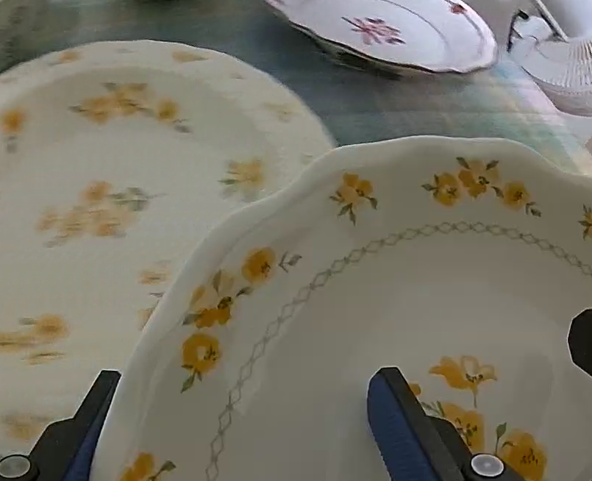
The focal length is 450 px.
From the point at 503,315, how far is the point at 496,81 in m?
0.249

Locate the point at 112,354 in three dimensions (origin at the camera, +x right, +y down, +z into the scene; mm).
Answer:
(-64, 40, 147)

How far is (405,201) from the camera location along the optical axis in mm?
135

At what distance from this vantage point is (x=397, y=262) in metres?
0.135

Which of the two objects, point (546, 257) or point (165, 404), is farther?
point (546, 257)

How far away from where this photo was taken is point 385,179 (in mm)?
131

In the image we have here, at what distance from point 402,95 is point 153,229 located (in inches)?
7.23

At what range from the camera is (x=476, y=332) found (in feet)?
0.436

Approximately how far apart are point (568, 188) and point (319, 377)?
0.108 meters

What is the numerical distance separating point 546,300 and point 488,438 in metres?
0.052

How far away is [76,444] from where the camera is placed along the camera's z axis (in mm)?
75

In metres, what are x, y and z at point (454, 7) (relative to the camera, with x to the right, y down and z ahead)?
(0.135, -0.190, 0.320)

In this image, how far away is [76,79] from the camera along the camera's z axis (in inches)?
7.95

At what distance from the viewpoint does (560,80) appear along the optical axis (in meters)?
0.547

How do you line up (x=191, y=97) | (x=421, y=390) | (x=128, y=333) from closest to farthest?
(x=421, y=390) → (x=128, y=333) → (x=191, y=97)

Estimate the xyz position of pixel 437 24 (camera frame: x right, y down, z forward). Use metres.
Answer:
(0.119, -0.175, 0.327)

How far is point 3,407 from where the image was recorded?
0.110 metres

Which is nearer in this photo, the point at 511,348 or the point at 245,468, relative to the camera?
the point at 245,468

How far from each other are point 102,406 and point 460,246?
11.4 cm

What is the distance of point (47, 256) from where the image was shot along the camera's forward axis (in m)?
0.169

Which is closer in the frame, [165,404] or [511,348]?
[165,404]

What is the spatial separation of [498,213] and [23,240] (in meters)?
0.188

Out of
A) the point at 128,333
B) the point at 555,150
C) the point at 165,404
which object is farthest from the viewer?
the point at 555,150
